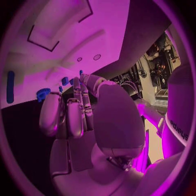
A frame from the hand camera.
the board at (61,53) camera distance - 8 centimeters
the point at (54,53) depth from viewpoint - 7 centimeters
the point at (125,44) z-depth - 13 centimeters
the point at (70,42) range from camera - 7 centimeters
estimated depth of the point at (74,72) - 17 centimeters
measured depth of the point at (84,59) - 13 centimeters
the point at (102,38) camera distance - 9 centimeters
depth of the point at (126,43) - 13 centimeters
